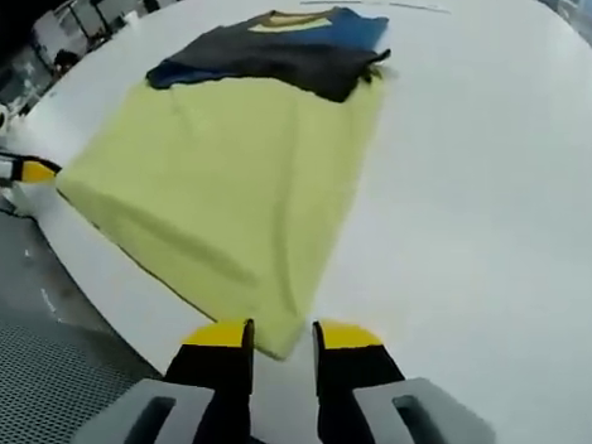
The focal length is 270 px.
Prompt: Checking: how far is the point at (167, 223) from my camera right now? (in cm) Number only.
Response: 17.4

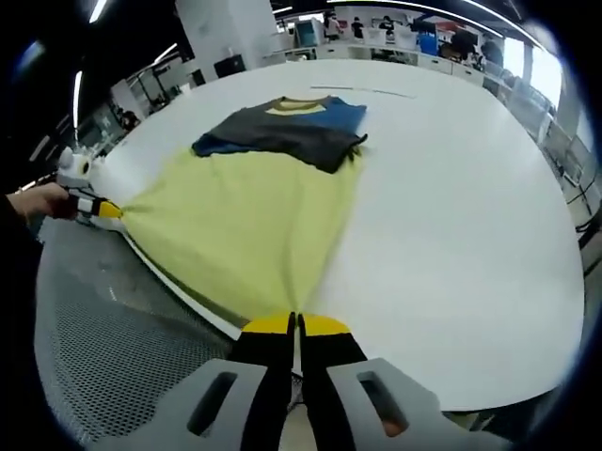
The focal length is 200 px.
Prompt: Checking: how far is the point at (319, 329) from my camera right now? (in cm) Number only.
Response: 8.9

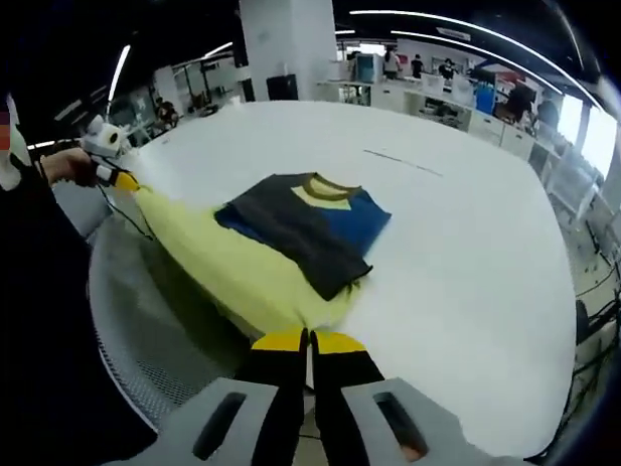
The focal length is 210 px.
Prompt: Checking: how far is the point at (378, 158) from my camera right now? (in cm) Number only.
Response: 56.9

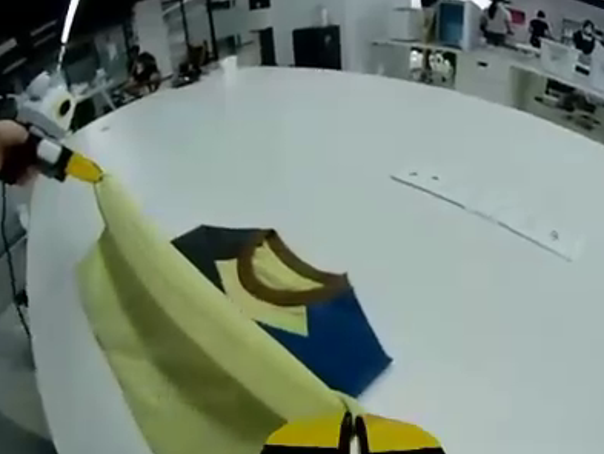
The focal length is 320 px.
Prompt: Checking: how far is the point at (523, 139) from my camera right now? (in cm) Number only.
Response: 58.3

